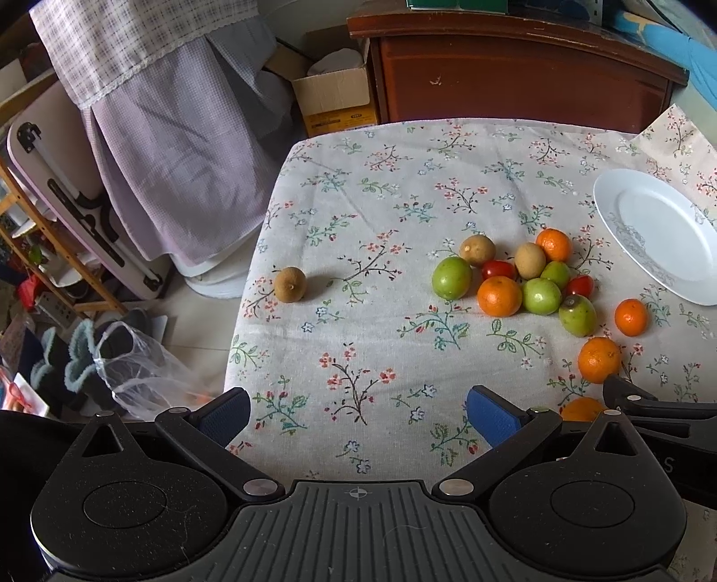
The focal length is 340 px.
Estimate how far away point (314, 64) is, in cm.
58.6
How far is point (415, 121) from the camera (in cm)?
39.8
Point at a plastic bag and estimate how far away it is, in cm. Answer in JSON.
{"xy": [148, 380], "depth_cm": 42.6}
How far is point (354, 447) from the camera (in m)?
0.201
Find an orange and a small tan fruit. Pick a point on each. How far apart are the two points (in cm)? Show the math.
Orange: at (498, 293), depth ≈ 22.4 cm
Small tan fruit: at (290, 284), depth ≈ 25.8 cm
Offset across the image ≈ 15.4 cm
Depth offset = 25.8 − 22.4 = 3.4 cm
Distance = √(offset across the image² + depth offset²) = √(15.4² + 3.4²) = 15.8 cm
